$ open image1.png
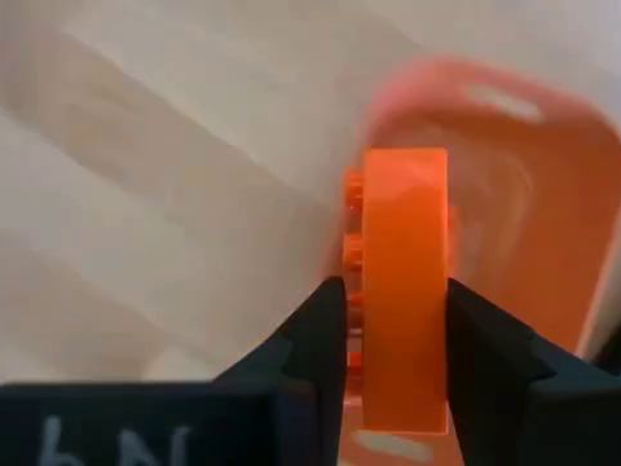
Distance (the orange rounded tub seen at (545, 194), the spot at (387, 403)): 16.0 cm.
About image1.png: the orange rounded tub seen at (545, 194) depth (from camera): 20.0 cm.
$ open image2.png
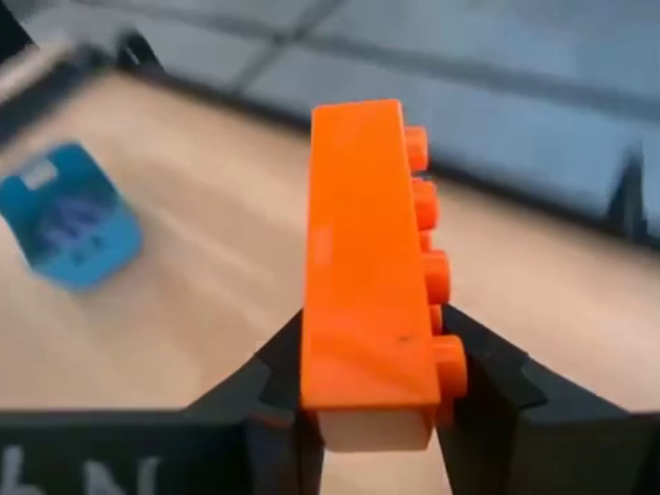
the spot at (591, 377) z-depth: 29.6 cm.
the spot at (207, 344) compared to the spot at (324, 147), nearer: The spot at (324, 147).
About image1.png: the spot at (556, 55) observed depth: 20.5 cm.
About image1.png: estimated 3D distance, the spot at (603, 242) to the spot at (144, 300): 21.2 cm.
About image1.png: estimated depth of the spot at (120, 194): 21.2 cm.
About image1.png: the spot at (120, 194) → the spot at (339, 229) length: 10.8 cm.
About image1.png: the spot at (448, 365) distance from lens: 8.7 cm.
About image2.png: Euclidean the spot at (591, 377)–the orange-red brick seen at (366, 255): 28.5 cm.
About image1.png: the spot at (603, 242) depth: 16.3 cm.
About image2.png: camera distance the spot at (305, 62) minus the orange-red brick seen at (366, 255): 205.7 cm.
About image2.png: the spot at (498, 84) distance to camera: 178.8 cm.
